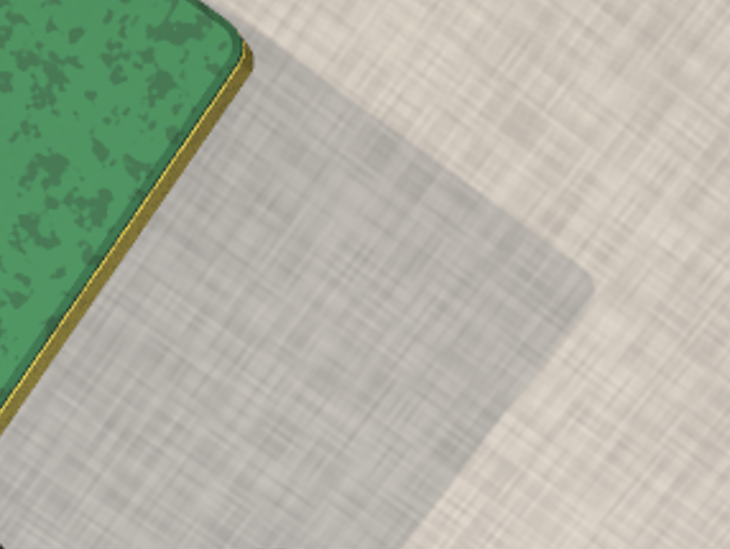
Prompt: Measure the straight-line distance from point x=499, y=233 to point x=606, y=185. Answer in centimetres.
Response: 1.8 cm.

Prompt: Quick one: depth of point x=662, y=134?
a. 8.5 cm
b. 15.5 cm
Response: b.

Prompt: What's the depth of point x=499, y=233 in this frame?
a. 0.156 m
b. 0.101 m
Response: a.

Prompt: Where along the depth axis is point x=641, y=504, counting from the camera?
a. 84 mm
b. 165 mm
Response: b.

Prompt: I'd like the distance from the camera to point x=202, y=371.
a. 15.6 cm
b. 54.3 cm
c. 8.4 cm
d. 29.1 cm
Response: a.

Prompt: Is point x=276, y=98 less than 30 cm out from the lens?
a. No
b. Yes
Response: b.

